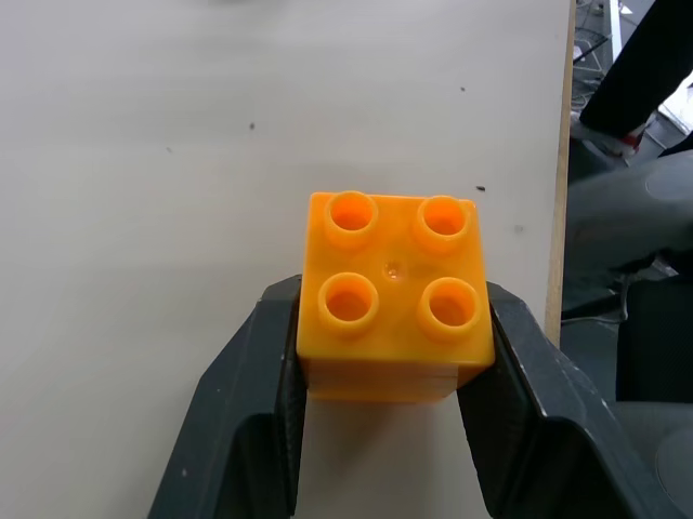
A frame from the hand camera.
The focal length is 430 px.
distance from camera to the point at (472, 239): 82 millimetres
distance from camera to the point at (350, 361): 71 millimetres
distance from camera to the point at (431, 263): 79 millimetres
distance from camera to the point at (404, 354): 70 millimetres
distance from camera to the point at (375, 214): 78 millimetres
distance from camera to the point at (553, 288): 115 millimetres
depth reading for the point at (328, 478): 83 millimetres
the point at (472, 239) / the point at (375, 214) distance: 20 millimetres
